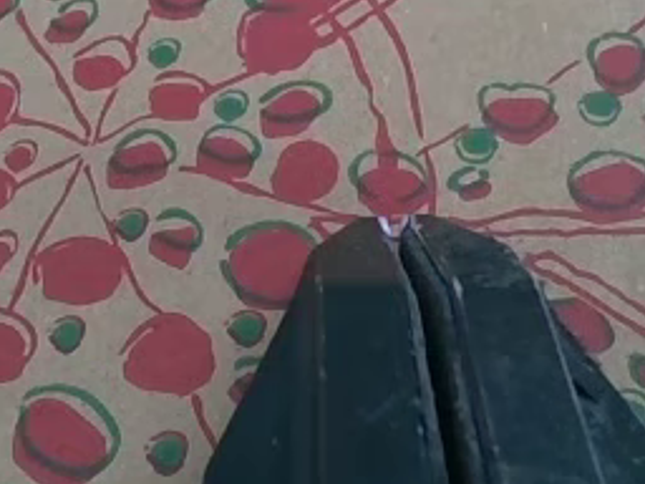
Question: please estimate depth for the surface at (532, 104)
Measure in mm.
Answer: 111mm from the camera.

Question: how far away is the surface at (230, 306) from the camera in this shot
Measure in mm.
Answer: The depth is 108mm.

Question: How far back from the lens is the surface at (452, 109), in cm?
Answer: Somewhere near 11.3cm.

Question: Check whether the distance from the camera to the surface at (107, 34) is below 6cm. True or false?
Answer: false

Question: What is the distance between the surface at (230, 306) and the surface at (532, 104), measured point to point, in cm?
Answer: Looks like 4.0cm.

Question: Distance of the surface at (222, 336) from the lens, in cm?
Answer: About 10.6cm.

